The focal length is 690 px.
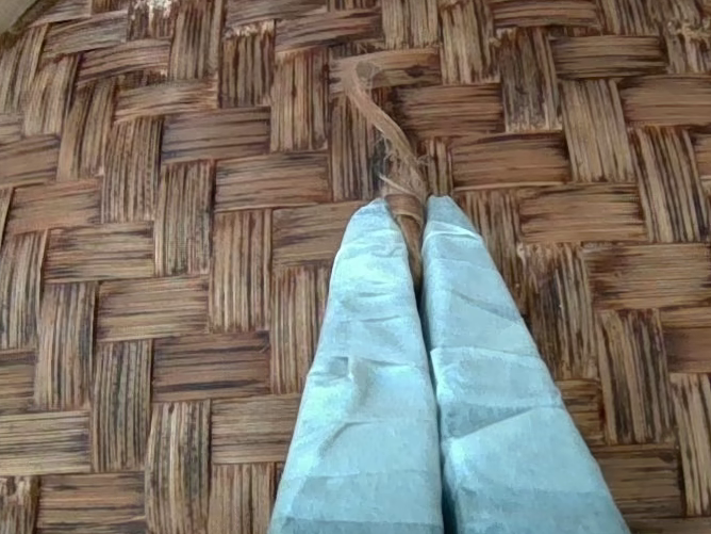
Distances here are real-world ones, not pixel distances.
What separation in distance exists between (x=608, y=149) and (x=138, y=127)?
0.352ft

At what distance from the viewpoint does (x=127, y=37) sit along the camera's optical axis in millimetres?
173

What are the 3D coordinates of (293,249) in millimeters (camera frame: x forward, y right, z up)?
(146, -13, 4)

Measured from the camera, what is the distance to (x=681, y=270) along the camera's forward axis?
0.440 ft

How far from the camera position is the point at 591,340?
13.3 centimetres

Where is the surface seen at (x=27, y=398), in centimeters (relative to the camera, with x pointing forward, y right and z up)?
(14.8, -7.1, -2.8)

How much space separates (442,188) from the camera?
14.4 cm

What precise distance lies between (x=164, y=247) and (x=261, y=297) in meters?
0.026

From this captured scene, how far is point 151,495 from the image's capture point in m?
0.138

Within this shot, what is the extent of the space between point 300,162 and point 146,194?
36 mm

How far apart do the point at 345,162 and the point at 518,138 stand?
3.8cm

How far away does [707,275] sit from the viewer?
5.25 inches

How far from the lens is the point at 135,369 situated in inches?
5.68

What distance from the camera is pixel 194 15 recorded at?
0.172 m

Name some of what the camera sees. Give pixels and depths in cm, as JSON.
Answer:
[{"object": "lid", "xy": [680, 167], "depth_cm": 14.0}]
